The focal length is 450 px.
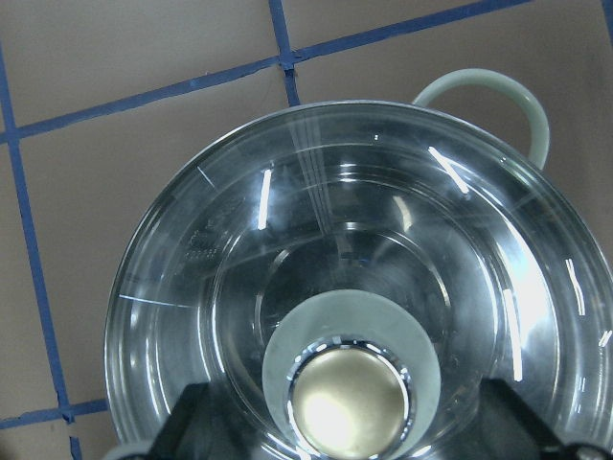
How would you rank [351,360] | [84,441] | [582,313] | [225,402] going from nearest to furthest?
1. [351,360]
2. [582,313]
3. [225,402]
4. [84,441]

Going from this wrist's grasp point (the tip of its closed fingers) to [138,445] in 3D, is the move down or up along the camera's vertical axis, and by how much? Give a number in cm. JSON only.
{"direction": "down", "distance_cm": 4.9}

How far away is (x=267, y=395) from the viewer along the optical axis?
0.173 metres

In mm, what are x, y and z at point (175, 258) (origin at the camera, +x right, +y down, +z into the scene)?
(-72, 15, 240)

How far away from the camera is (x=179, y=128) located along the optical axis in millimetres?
361

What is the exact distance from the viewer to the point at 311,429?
5.88 inches

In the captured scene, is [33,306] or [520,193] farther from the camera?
[33,306]

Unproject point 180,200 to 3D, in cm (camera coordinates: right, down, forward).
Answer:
(-6.6, -1.5, 23.0)

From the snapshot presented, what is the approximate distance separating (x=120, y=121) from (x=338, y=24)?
193 mm

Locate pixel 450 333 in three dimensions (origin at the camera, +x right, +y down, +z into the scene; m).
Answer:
(0.090, 0.066, 0.281)

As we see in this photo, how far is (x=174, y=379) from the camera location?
0.246 meters

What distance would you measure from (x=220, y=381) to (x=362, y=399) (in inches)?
6.03

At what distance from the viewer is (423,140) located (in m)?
0.216

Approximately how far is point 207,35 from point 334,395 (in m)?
0.313

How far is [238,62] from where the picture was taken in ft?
1.170

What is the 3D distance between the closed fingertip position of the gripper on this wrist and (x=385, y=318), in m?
0.031

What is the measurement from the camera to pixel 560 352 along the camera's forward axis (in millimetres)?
212

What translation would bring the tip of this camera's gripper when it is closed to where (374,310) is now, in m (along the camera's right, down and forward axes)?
(0.014, -0.027, 0.010)

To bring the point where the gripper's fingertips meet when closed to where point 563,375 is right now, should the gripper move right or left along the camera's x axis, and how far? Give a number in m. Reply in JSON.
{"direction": "right", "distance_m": 0.109}

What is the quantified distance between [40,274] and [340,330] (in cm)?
31.9

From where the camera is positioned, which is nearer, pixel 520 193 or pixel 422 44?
pixel 520 193

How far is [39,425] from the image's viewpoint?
37.2 centimetres

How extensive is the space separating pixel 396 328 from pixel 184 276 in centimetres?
13.1

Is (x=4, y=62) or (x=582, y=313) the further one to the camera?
(x=4, y=62)

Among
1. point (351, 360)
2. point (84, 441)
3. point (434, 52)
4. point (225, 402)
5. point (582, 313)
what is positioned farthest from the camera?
point (84, 441)

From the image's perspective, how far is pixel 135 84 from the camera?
1.202 feet
